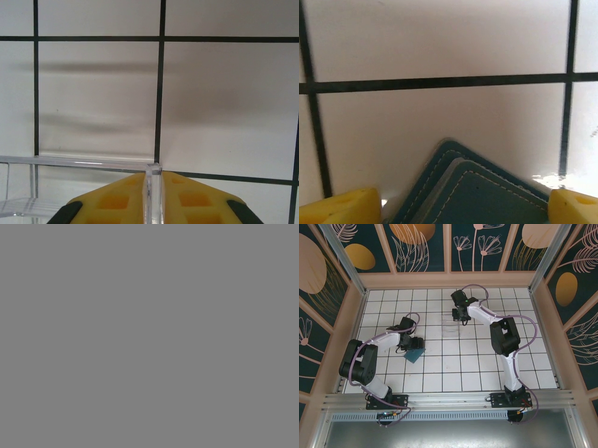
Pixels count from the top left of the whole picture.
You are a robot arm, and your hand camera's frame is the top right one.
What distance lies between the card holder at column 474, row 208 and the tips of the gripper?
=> 0.2in
